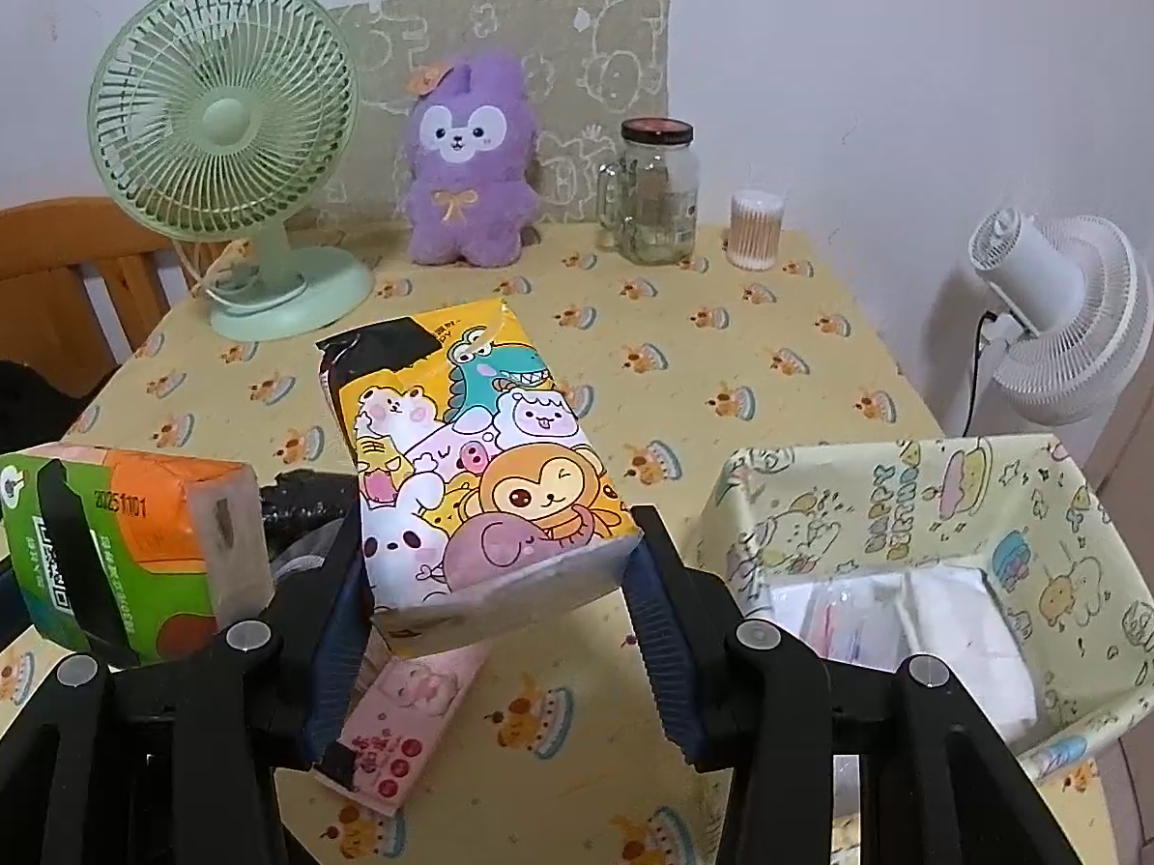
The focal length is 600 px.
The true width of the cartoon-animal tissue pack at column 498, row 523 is 0.044 meters.
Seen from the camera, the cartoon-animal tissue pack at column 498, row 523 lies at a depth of 0.101 meters.
